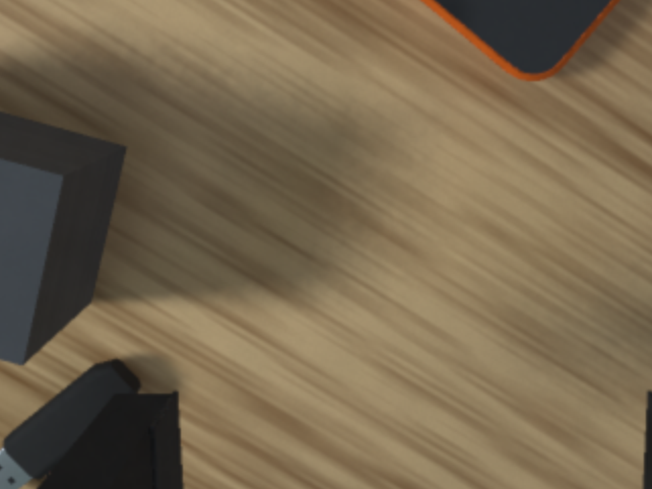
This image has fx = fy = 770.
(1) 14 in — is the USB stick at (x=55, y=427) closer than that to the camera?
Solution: Yes
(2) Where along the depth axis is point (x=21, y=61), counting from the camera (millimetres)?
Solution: 209 mm
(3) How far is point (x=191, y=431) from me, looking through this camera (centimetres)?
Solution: 24 cm
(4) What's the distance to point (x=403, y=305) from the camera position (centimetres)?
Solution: 22 cm
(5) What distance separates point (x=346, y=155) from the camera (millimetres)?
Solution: 208 mm
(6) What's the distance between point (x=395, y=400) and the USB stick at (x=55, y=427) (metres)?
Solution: 0.09 m
